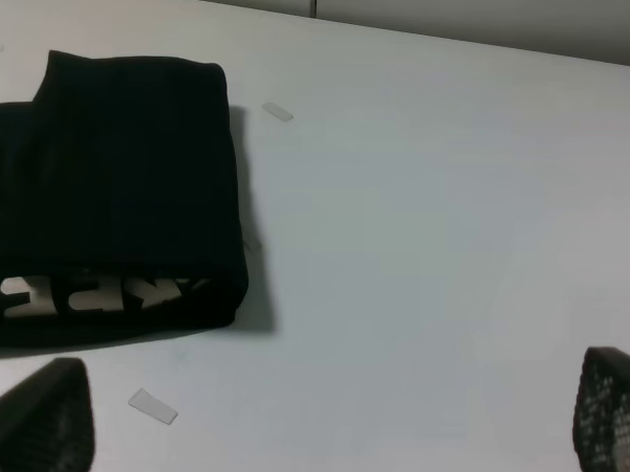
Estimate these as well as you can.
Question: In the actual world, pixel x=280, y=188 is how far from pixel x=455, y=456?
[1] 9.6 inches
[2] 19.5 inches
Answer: [1] 9.6 inches

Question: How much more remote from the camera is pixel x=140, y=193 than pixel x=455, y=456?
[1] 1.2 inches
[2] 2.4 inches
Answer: [2] 2.4 inches

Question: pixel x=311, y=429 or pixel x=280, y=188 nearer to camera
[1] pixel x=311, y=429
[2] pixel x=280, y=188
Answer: [1] pixel x=311, y=429

